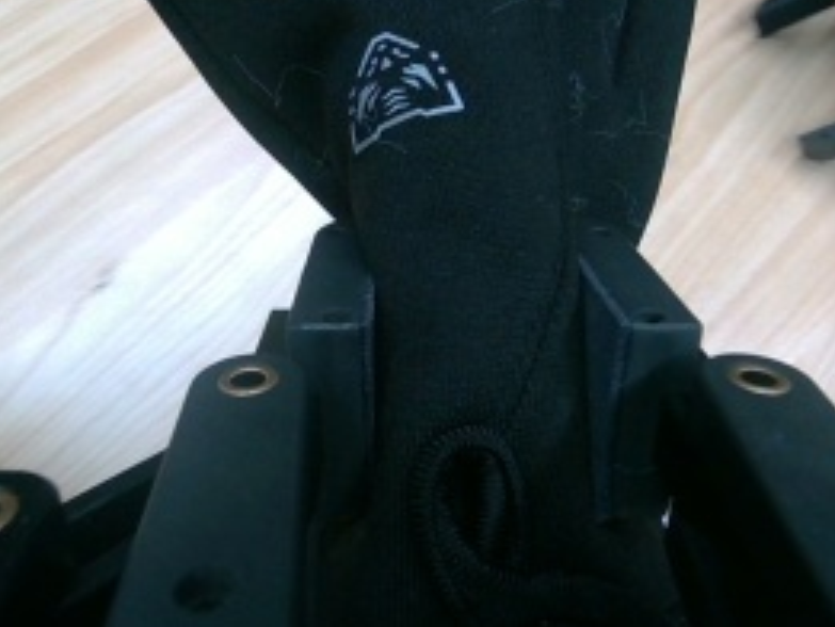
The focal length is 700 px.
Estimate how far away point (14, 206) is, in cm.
29.3
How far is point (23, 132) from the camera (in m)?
0.307
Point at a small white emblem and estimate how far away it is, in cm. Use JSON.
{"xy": [401, 91], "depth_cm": 9.7}
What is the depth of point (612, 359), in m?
0.085
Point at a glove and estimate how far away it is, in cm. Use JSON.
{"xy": [459, 222], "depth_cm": 9.4}
